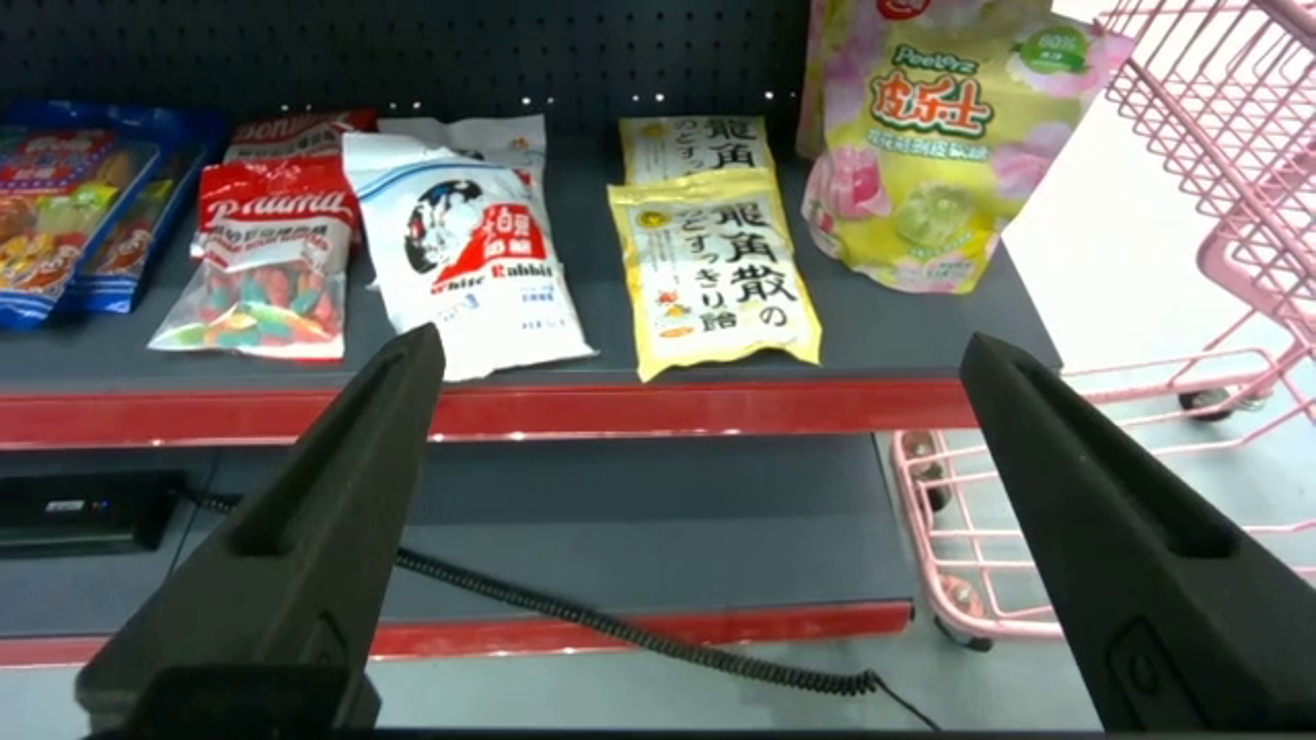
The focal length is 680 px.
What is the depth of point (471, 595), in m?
0.741
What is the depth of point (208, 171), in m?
0.515
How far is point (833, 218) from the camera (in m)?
0.502
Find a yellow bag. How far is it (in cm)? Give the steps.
Pixel: (720, 297)
Edge pixels: (627, 288), (794, 263)
Size in the image = √((794 − 627)² + (288 − 263)²) = 169 px
Real size ≈ 12.2 cm
Depth = focal length × real size ÷ size in the image = 680 × 12.2 ÷ 169 = 49.1 cm
